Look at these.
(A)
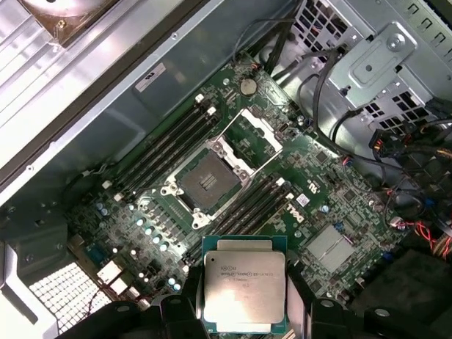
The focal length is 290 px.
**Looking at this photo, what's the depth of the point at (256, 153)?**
Approximately 0.354 m.

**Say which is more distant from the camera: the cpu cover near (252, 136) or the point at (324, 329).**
The more distant is the cpu cover near (252, 136).

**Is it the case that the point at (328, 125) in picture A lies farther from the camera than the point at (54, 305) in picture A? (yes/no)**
yes

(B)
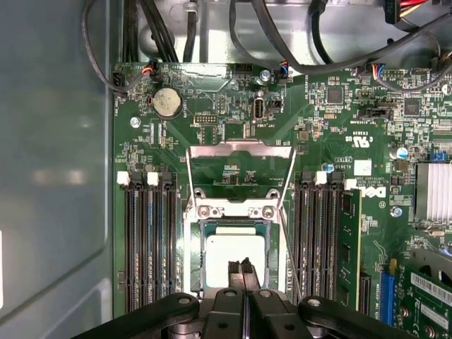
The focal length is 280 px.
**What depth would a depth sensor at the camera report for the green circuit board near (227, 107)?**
It's about 0.205 m away.

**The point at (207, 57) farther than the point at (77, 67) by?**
The point at (207, 57) is 0.060 m farther back.

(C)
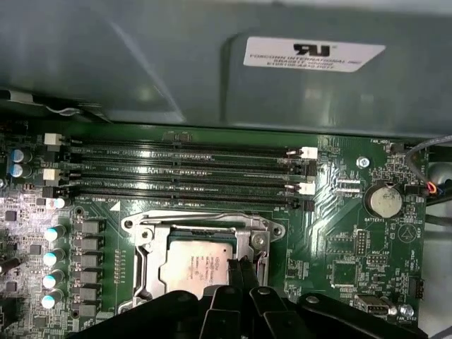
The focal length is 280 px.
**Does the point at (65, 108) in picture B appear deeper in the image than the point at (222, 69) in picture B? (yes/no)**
no

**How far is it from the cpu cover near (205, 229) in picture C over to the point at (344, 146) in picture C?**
That's roughly 0.103 m.

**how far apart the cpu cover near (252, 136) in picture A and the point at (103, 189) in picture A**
Roughly 0.191 m.

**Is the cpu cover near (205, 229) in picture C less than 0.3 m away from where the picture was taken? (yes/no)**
yes

